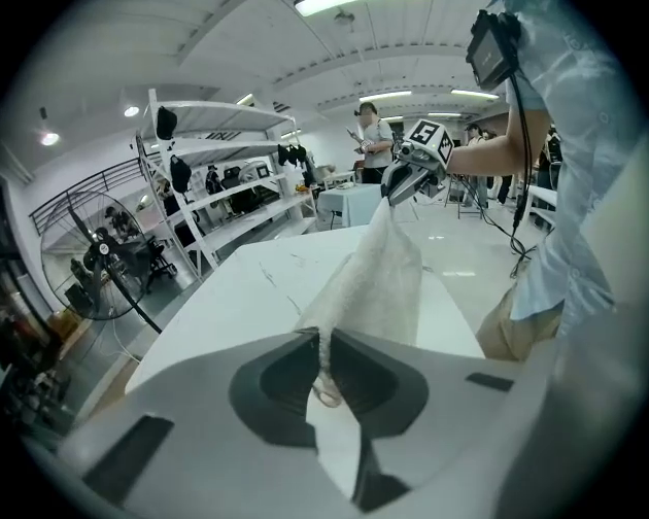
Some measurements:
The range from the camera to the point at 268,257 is 53.2 centimeters.
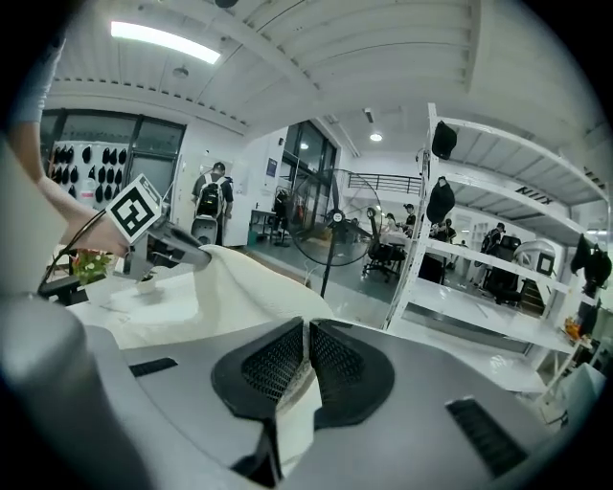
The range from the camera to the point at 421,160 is 109.5 centimeters.
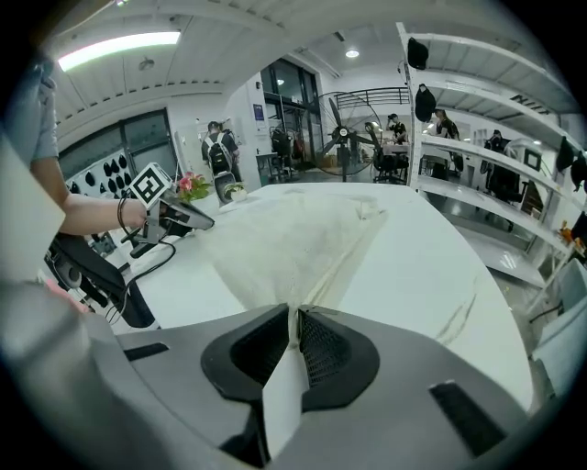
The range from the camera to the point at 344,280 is 15.1 centimeters.
